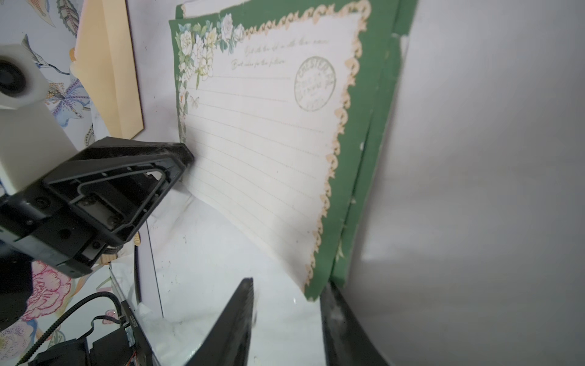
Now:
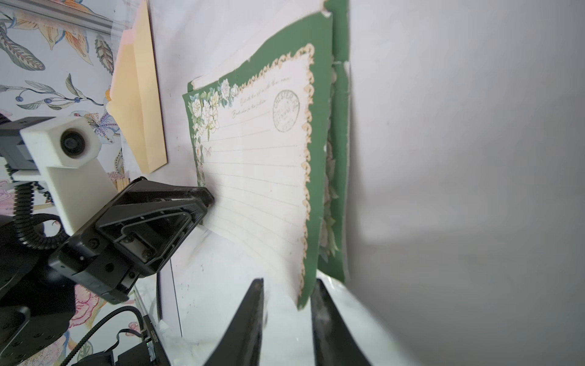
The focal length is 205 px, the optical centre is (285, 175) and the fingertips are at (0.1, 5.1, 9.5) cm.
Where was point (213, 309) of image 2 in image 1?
[197, 283]
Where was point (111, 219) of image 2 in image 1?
[63, 175]
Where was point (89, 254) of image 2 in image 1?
[36, 215]
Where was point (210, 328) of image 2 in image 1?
[194, 304]
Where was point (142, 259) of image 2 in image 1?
[106, 226]
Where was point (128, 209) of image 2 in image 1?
[85, 164]
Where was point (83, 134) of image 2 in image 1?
[22, 68]
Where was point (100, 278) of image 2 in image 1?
[52, 246]
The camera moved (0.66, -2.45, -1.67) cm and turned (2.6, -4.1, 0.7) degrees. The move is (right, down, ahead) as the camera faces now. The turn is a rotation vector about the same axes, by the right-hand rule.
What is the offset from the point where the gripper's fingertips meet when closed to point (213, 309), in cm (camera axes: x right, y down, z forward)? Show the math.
In image 1: (197, 283)
Lens distortion: small, but non-square pixels can throw off triangulation
Depth by eye ≈ 21.6 cm
Right of the camera ≈ -7.6 cm
Down from the camera ≈ 13.2 cm
Offset = (right, down, depth) − fingertips = (-7.6, 13.2, 21.6) − (0.1, 5.1, 9.5) = (-7.7, 8.1, 12.1) cm
Would closing now pinch that exact spot? no
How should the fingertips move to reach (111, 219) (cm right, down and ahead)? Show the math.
In image 1: (63, 175)
Lens distortion: small, but non-square pixels can throw off triangulation
Depth by eye ≈ 16.1 cm
Right of the camera ≈ -13.8 cm
Down from the camera ≈ 3.3 cm
Offset = (right, down, depth) − fingertips = (-13.8, 3.3, 16.1) − (0.1, 5.1, 9.5) = (-13.9, -1.8, 6.6) cm
Would closing now pinch that exact spot? no
